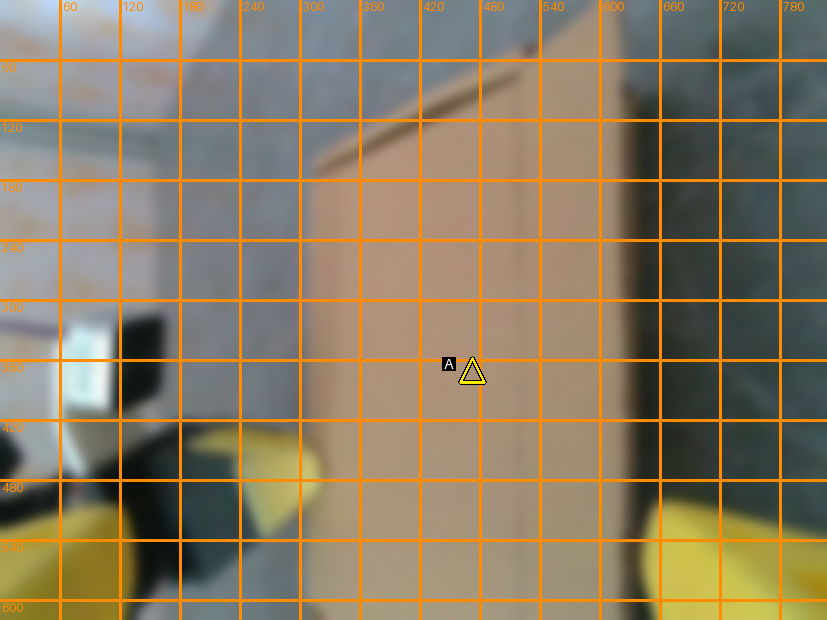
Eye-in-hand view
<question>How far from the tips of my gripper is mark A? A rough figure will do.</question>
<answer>Mark A is 90 millimetres away.</answer>
